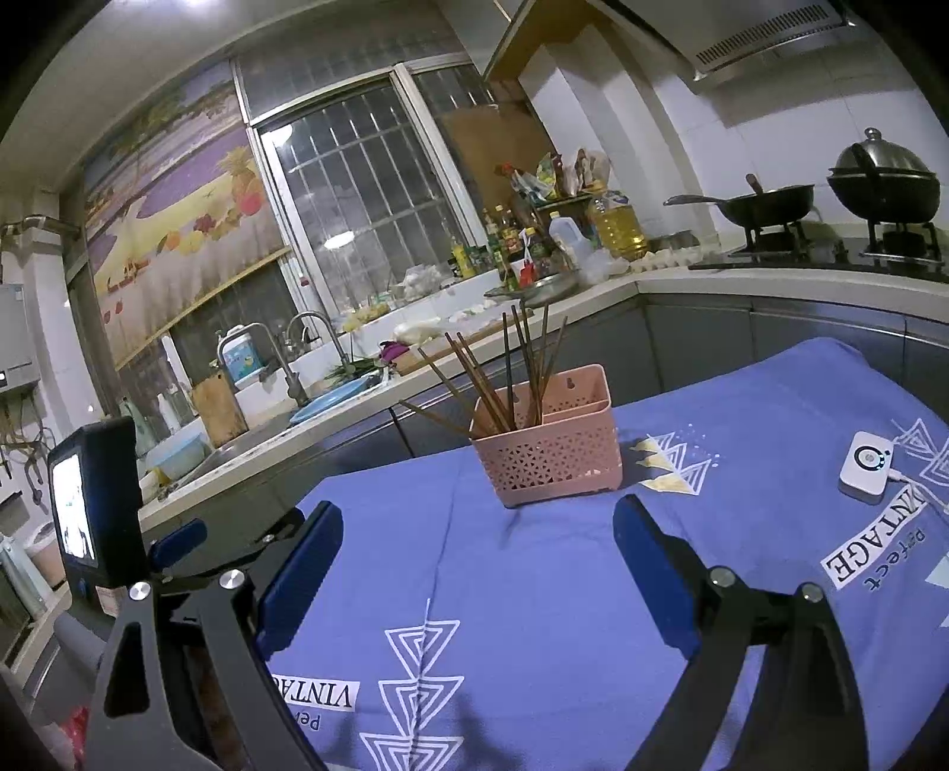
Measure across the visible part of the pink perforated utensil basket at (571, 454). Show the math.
Real size ≈ 15.5 cm
Edge pixels: (476, 451), (615, 424)
Apparent size = √((615 - 476)² + (451 - 424)²) = 142 px
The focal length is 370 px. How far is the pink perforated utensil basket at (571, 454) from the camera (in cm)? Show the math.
Distance from the camera = focal length × real size / apparent size = 370 × 15.5 / 142 = 40.4 cm
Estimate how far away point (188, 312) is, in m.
1.12
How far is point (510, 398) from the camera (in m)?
0.45
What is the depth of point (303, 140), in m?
1.21
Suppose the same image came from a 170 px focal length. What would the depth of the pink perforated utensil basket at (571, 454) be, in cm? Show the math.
Distance from the camera = focal length × real size / apparent size = 170 × 15.5 / 142 = 18.6 cm
